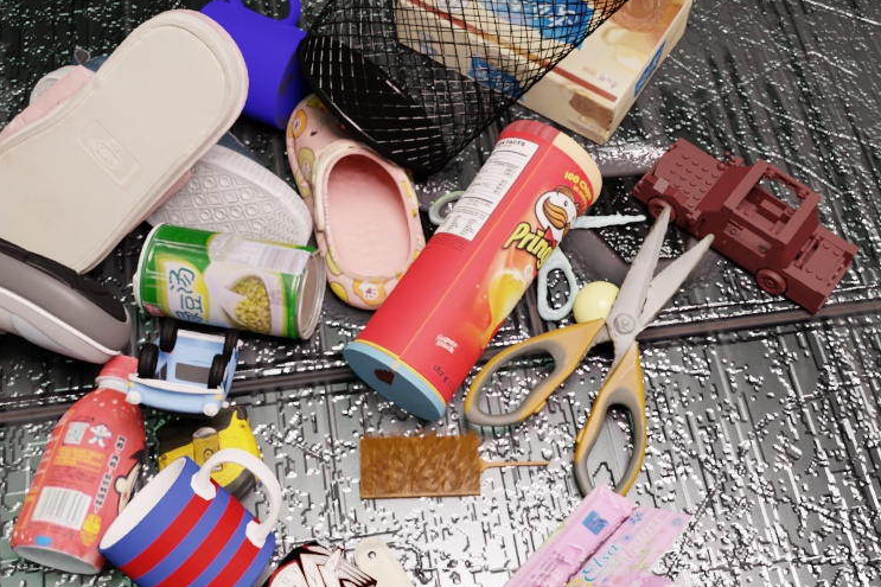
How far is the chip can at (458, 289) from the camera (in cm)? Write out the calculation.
Edges: (569, 136), (384, 395)
Actual span across the view ≈ 22.8 cm
Span in pixels = √((569 - 384)² + (395 - 136)²) = 318 px
Focal length ≈ 1090 px
Distance = focal length × actual span / span in pixels = 1090 × 22.8 / 318 = 78.2 cm
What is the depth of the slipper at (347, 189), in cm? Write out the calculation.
Edges: (311, 94), (379, 306)
Actual span across the view ≈ 16.8 cm
Span in pixels = √((379 - 311)² + (306 - 94)²) = 223 px
Distance = focal length × actual span / span in pixels = 1090 × 16.8 / 223 = 82.1 cm
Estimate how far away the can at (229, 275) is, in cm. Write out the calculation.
Edges: (137, 265), (324, 295)
Actual span across the view ≈ 13.5 cm
Span in pixels = √((324 - 137)² + (295 - 265)²) = 189 px
Distance = focal length × actual span / span in pixels = 1090 × 13.5 / 189 = 77.9 cm
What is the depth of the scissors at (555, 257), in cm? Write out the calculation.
Edges: (442, 195), (643, 221)
Actual span across the view ≈ 15.9 cm
Span in pixels = √((643 - 442)² + (221 - 195)²) = 203 px
Distance = focal length × actual span / span in pixels = 1090 × 15.9 / 203 = 85.4 cm
